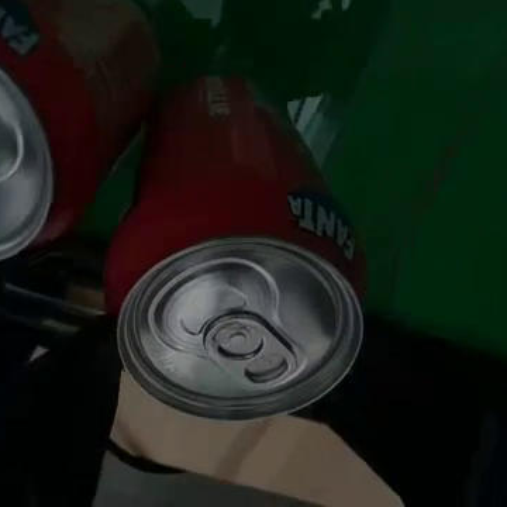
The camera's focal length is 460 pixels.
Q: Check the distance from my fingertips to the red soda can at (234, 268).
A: Roughly 25 mm.
